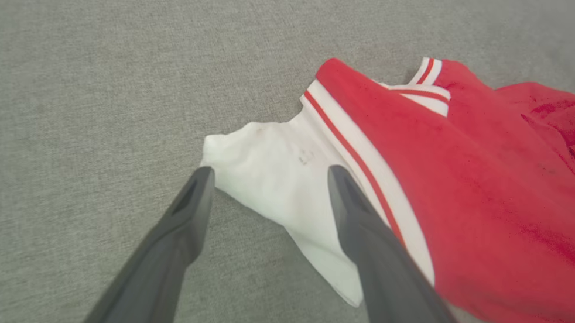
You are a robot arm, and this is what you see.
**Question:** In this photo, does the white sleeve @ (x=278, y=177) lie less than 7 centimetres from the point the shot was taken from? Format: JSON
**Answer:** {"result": false}

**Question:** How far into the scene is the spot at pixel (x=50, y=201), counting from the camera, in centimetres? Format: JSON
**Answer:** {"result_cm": 14.5}

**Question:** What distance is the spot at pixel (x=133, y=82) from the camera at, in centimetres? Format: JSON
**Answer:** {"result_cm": 18.0}

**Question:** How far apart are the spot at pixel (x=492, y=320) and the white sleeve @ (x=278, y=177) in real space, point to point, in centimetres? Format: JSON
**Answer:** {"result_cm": 14.9}

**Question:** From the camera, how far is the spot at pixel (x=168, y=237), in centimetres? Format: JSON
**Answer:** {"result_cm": 7.2}

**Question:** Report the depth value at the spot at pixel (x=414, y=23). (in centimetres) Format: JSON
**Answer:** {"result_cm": 25.6}

